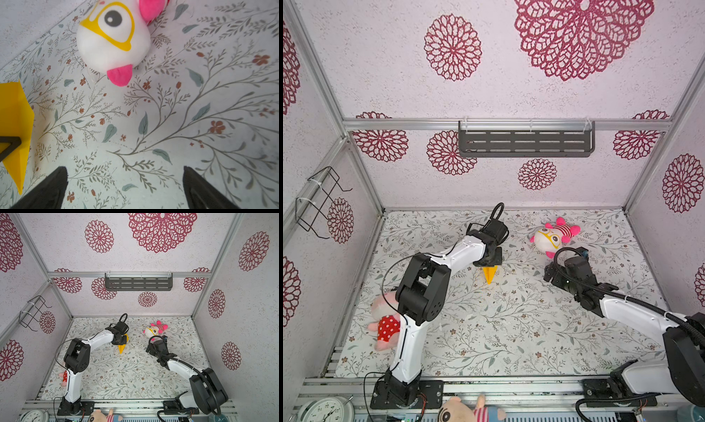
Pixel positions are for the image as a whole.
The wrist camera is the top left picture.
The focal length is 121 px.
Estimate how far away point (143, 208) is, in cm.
15.7
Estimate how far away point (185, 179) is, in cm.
9.3
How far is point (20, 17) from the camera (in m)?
0.378
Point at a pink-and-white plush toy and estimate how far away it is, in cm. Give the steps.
Location: (112, 37)
Edge pixels: (90, 10), (149, 48)
Apparent size = √((149 − 90)² + (48 − 10)²) = 70 px
Physical size ≈ 9.0 cm
Depth = focal length × physical size ÷ apparent size = 121 × 9.0 ÷ 70 = 15.6 cm
